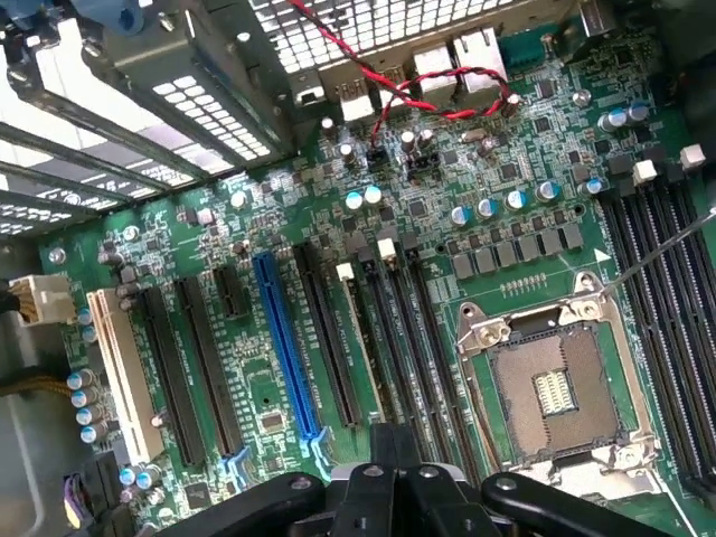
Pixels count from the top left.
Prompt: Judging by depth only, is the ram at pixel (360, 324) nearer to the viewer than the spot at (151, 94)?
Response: nope

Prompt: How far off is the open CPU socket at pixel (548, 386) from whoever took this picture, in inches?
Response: ~8.2 in

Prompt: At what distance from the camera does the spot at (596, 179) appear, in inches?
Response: ~7.8 in

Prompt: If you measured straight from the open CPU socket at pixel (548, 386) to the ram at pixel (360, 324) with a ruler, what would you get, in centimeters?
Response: ~9.4 cm

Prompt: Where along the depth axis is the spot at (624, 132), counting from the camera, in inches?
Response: ~8.0 in

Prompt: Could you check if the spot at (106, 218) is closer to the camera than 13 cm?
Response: nope

